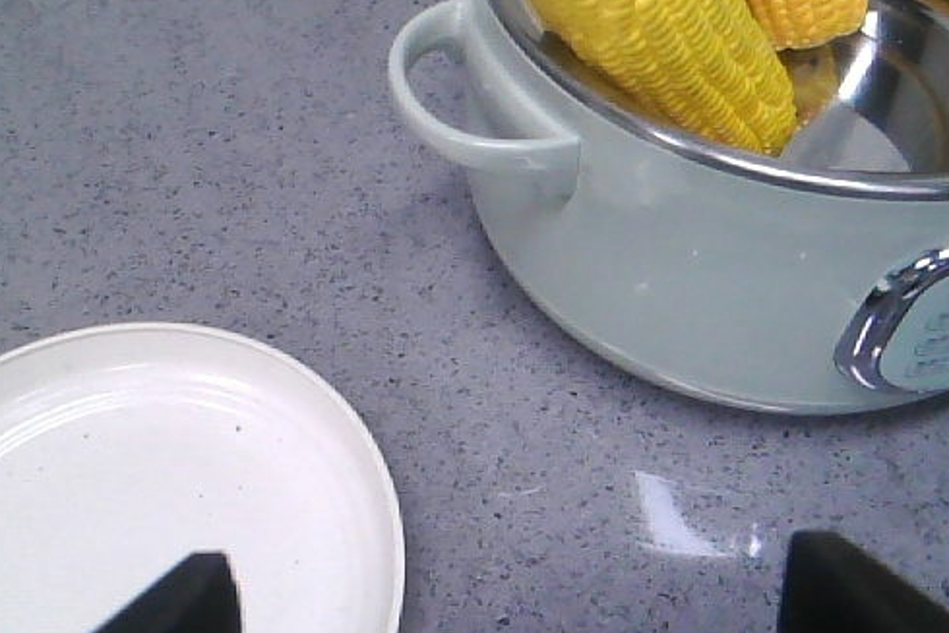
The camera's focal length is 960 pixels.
Q: How far left or right of the fingertips is the corn near (649, 12)? Give it in mm.
A: 39 mm to the right
Q: what's the side-to-side gap from the fingers to the white plate near (97, 453)
Give it in mm.
A: 142 mm to the left
Q: Would the gripper still be short of the white plate near (97, 453) after advancing 300 mm in the direction it points?
A: no
Q: What is the forward (approach-axis) distance from the jaw tips to the corn near (649, 12)? Give it in mm.
A: 171 mm
